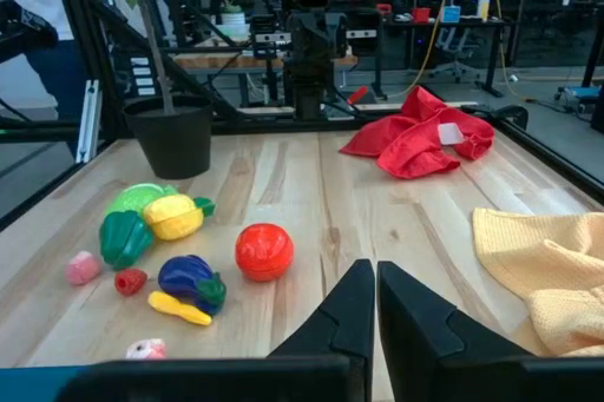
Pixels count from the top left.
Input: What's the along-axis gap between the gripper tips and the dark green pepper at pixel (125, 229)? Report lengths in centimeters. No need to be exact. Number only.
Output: 24
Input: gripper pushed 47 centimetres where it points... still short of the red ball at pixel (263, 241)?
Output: No
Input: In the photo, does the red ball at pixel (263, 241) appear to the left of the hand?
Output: Yes
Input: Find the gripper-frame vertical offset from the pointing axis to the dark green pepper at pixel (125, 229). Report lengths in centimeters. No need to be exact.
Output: 9 down
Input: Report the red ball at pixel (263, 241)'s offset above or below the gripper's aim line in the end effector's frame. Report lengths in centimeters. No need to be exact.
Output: 9 down
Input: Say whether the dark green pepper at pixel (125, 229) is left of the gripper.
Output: Yes
